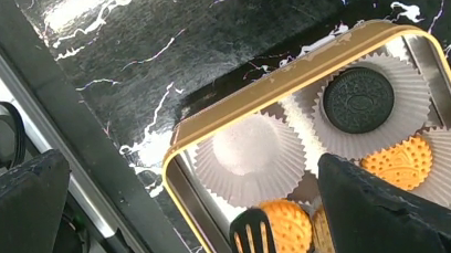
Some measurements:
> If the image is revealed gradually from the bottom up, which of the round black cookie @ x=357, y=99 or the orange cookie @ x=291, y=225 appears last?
The round black cookie.
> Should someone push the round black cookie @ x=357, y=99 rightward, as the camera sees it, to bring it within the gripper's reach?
No.
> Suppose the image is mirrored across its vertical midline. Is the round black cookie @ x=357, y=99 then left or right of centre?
Left.
